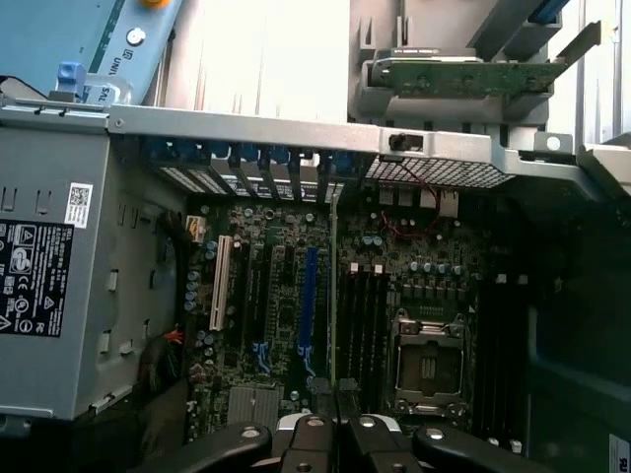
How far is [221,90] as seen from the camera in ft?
1.31

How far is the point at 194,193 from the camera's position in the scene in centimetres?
36.5

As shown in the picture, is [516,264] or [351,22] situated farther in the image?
[351,22]

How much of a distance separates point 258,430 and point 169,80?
39.5 cm

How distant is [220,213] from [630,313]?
326 millimetres

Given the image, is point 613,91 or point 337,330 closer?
point 337,330

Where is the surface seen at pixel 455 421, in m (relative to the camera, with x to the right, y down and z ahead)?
(0.129, 0.165, 0.352)

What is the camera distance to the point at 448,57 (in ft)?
1.06

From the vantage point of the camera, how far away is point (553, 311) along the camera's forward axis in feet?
1.08

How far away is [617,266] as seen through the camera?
0.852 feet

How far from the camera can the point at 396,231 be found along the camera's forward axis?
0.36 m

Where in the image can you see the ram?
(333, 295)

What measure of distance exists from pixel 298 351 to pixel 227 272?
96mm

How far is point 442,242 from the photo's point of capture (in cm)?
36.9

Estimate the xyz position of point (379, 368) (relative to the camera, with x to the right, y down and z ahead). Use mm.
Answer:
(59, 117, 355)

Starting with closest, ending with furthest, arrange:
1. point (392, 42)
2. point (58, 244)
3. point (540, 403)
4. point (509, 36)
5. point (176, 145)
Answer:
point (58, 244), point (176, 145), point (540, 403), point (509, 36), point (392, 42)

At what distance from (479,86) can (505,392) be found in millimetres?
284

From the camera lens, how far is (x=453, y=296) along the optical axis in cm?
36.0
